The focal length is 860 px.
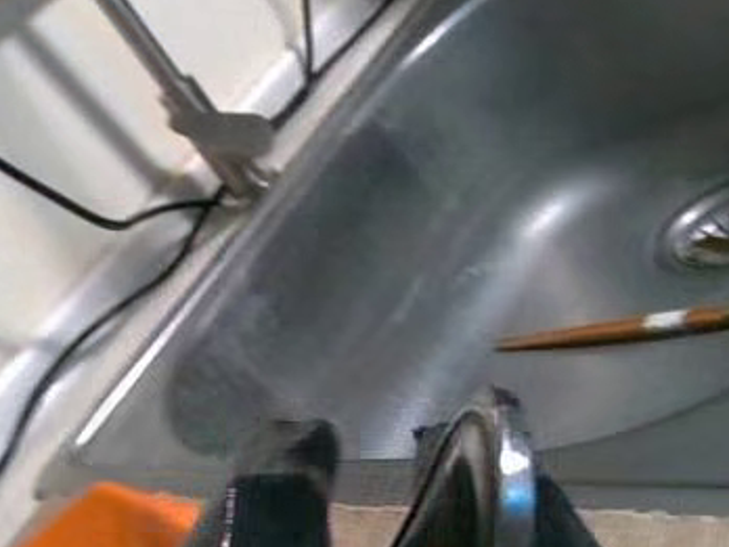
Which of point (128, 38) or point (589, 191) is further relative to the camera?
point (589, 191)

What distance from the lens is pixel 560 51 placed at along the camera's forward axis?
0.650 meters

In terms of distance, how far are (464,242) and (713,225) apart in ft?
0.558

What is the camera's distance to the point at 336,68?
71.2 cm

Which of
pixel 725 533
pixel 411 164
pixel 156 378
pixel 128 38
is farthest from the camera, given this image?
pixel 411 164

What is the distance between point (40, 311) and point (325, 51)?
13.26 inches

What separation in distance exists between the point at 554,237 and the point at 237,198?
247 millimetres

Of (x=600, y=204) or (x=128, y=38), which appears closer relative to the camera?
(x=128, y=38)

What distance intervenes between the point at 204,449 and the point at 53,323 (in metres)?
0.188

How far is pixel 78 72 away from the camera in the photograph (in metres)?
0.569

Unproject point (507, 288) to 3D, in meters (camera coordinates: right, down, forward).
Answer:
(0.106, 0.013, 0.645)

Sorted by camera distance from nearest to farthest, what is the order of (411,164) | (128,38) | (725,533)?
(725,533) → (128,38) → (411,164)

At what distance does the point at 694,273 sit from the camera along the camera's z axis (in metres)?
0.571

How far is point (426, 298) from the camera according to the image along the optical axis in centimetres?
61.5

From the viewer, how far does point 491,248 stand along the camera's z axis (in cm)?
66.2

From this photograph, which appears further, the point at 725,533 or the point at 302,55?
the point at 302,55

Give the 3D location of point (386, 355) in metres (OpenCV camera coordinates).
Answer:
(0.014, 0.057, 0.574)

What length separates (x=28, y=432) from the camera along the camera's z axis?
1.578 ft

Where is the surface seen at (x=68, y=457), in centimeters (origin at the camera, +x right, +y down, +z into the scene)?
(-15.4, 9.6, 42.3)

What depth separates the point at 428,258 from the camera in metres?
0.624

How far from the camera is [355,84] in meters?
0.641

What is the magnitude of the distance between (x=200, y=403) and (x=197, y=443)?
0.044 metres

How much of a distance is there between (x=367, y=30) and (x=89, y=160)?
0.952 feet
